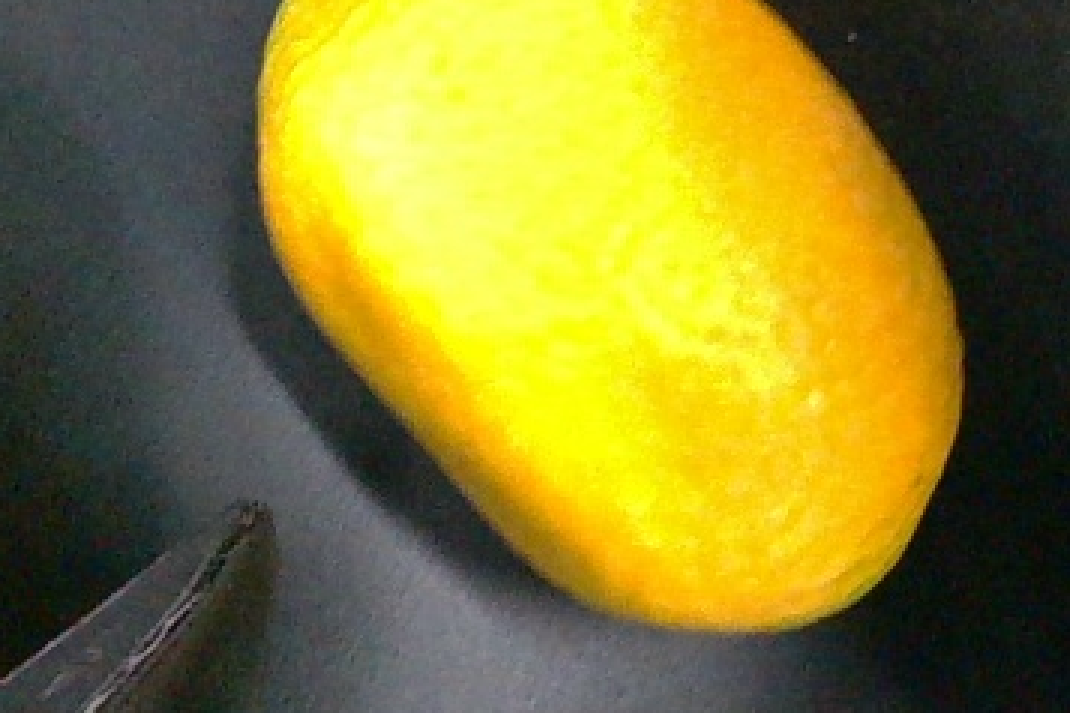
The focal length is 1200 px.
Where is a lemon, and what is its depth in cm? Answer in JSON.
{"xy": [585, 214], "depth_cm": 9.4}
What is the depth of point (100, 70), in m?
0.13
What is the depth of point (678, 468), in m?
0.10
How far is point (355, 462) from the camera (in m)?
0.13
